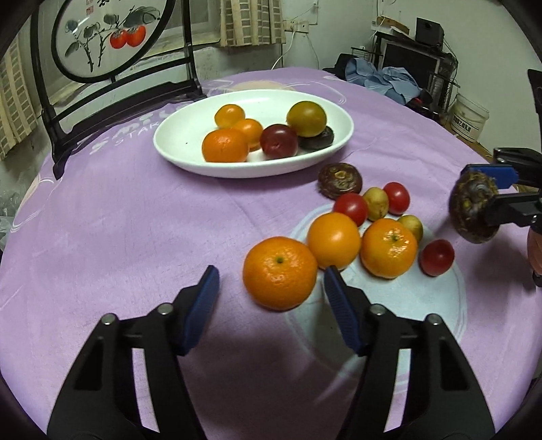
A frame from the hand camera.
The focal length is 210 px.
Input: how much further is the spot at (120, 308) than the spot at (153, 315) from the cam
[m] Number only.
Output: 0.040
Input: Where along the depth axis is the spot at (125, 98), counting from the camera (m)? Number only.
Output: 0.299
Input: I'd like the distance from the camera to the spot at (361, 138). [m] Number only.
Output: 0.258
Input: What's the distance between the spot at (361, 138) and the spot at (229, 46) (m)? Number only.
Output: 0.961
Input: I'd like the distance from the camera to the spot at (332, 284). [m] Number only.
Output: 0.100
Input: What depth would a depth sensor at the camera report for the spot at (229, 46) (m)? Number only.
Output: 0.777
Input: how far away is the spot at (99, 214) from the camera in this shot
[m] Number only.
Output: 0.163
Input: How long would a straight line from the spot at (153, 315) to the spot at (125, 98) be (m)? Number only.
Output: 0.442
